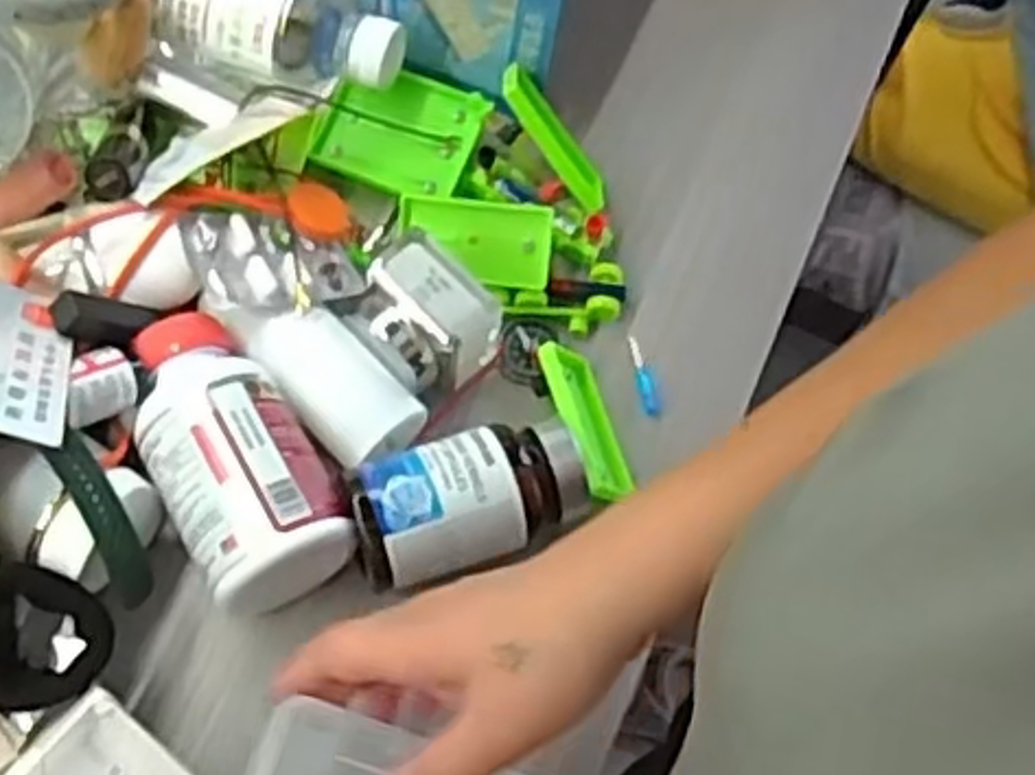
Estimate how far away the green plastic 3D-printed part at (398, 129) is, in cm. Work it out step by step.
Edge pixels: (310, 136), (483, 136)
Physical size ≈ 8.6 cm
Apparent size = 483 - 310 = 173 px
Focal length ≈ 1280 px
Depth = focal length · physical size / apparent size = 1280 · 8.6 / 173 = 63.6 cm
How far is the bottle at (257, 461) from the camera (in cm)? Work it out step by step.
Edge pixels: (155, 320), (305, 596)
Physical size ≈ 13.7 cm
Apparent size = √((305 - 155)² + (596 - 320)²) = 314 px
Depth = focal length · physical size / apparent size = 1280 · 13.7 / 314 = 55.8 cm
